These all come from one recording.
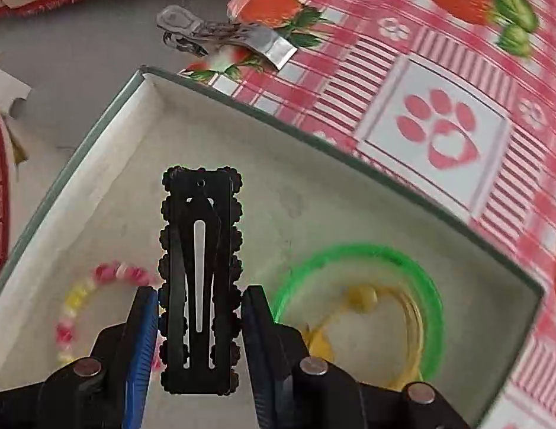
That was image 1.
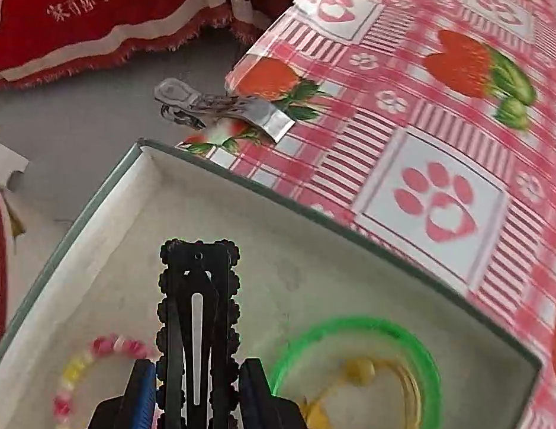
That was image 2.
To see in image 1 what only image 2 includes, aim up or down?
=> up
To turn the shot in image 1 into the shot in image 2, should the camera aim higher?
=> yes
